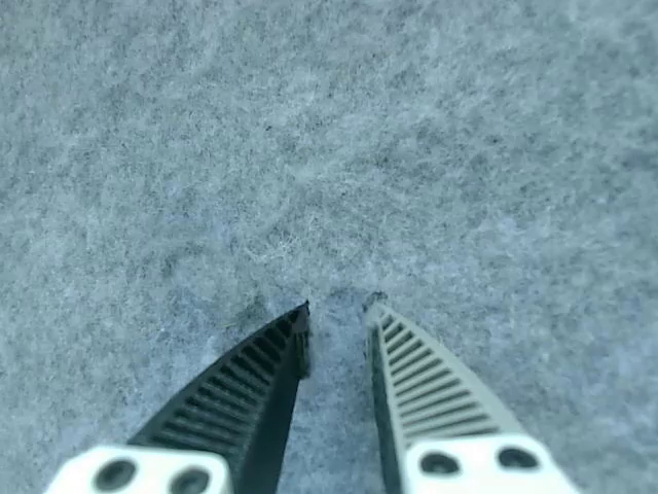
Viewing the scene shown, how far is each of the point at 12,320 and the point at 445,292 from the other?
0.568 feet

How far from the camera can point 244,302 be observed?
144 millimetres

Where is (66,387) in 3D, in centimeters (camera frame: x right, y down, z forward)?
(-9.9, 5.3, 17.6)

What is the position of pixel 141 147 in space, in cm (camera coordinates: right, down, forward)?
(-6.5, -3.4, 16.1)

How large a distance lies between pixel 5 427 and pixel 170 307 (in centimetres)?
10.2

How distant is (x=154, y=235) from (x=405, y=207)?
8.7 cm

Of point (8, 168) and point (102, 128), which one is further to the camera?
point (8, 168)

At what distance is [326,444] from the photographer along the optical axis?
0.437 ft

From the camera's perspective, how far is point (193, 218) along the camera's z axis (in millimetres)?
151

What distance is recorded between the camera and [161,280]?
15.7cm

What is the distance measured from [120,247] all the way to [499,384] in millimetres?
130

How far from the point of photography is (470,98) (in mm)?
117

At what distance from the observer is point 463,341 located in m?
0.118

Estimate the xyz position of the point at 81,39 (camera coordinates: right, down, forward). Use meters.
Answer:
(-0.092, -0.076, 0.173)

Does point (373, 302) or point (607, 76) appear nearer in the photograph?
point (607, 76)

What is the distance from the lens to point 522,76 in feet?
0.369

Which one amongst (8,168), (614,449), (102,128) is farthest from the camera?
(8,168)

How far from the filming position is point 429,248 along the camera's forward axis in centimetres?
12.1

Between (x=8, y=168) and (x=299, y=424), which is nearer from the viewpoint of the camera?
(x=299, y=424)

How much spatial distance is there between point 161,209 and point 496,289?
10.9cm

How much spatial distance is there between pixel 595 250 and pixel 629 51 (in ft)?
0.147

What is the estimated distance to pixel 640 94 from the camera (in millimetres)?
103

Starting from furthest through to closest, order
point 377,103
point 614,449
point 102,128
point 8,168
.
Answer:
1. point 8,168
2. point 102,128
3. point 377,103
4. point 614,449
